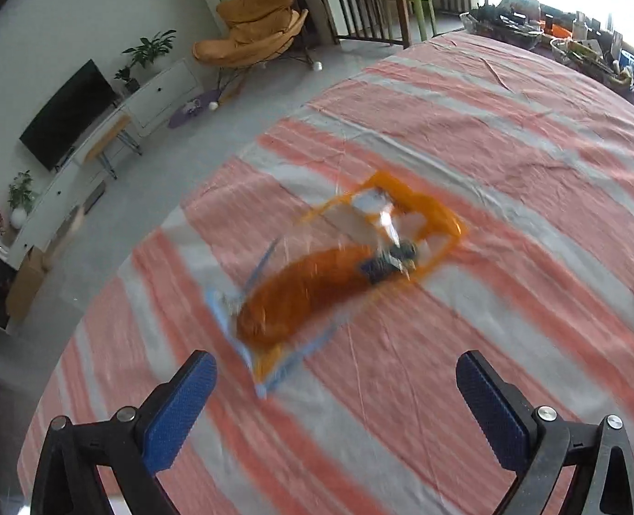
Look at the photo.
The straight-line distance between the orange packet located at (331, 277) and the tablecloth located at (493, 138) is 8.1 inches.
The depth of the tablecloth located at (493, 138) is 8.6 inches.
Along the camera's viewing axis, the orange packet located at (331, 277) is 7.0 inches out.
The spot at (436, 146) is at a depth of 9.1 inches.
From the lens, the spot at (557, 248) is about 5.9 inches away.
